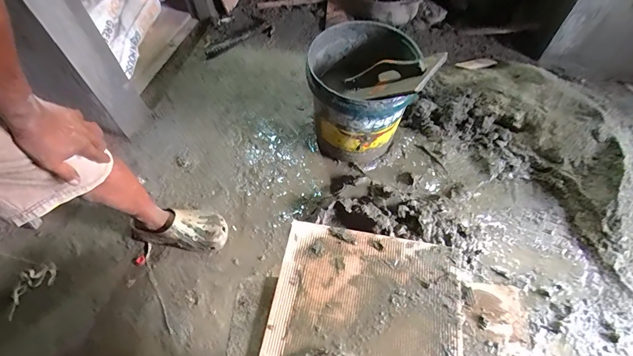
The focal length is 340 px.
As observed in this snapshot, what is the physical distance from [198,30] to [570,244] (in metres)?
1.64

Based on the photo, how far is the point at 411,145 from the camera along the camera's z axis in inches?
46.55

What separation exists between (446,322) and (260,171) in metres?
0.74

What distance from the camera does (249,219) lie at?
1018mm

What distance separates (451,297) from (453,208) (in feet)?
1.63

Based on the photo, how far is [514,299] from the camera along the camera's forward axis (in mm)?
564

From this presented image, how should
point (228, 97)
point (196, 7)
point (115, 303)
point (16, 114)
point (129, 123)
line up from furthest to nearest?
point (196, 7)
point (228, 97)
point (129, 123)
point (115, 303)
point (16, 114)

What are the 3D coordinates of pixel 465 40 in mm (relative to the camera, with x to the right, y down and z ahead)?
(660, -608, 1495)

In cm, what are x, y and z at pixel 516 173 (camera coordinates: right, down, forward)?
(64.9, -1.4, 110.0)

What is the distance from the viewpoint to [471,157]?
1.14 metres

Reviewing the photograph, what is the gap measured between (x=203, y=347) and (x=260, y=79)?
0.93 m

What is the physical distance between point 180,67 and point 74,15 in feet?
1.69

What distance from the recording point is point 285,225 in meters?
1.00

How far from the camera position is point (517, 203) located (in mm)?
1059

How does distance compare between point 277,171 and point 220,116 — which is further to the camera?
point 220,116

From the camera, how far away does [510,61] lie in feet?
4.35

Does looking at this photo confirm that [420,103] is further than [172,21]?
No

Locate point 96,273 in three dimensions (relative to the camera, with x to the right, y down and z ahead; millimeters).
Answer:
(-617, 267, 949)

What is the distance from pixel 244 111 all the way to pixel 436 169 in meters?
0.71

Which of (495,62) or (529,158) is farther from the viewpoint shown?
(495,62)

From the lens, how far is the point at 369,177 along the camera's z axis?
1077mm

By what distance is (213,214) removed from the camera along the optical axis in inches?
40.13

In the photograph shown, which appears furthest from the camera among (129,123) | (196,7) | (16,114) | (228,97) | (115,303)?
(196,7)
